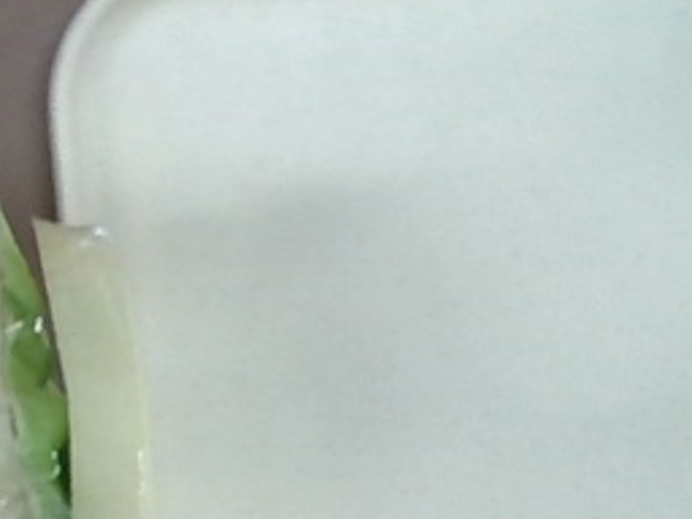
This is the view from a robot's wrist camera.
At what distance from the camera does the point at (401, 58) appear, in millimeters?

265 mm.

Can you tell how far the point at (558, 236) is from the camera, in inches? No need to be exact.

11 in.

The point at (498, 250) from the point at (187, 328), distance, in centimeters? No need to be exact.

8 cm.

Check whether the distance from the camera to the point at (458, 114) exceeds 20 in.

No.

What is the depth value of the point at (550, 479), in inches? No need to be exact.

11 in.

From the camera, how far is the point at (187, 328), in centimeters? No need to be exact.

26 cm.

